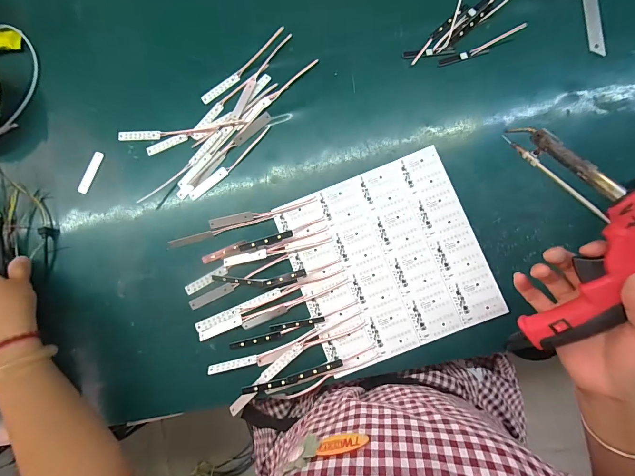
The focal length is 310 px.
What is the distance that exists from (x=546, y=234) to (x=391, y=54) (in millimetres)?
308

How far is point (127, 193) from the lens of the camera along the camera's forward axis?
1.387 feet

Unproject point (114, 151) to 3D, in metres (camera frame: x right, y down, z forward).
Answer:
(-0.279, -0.120, 0.428)

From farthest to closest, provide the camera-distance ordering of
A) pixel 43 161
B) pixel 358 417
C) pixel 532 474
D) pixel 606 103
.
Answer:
1. pixel 43 161
2. pixel 606 103
3. pixel 358 417
4. pixel 532 474

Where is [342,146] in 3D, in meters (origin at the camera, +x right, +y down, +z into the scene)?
(0.034, -0.121, 0.408)

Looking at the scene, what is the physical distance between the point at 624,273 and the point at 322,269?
0.931 feet

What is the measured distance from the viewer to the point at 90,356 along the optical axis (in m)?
0.416

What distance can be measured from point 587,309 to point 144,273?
48.6cm

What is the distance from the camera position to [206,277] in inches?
15.93

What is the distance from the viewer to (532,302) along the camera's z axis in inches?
12.55

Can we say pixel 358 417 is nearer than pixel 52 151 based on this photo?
Yes

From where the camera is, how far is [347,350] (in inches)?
15.14

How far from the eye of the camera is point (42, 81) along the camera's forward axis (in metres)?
0.441

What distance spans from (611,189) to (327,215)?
0.895 feet

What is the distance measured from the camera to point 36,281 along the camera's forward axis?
0.412 meters

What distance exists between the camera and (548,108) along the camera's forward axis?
0.397m

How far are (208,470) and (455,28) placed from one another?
137.1cm

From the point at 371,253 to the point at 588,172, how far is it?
0.223 metres

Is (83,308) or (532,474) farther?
(83,308)

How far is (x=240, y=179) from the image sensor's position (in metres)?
0.413

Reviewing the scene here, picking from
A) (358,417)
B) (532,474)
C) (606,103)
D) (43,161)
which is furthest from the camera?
(43,161)

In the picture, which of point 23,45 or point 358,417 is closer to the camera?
point 358,417

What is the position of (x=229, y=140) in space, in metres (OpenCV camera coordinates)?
(-0.119, -0.133, 0.419)
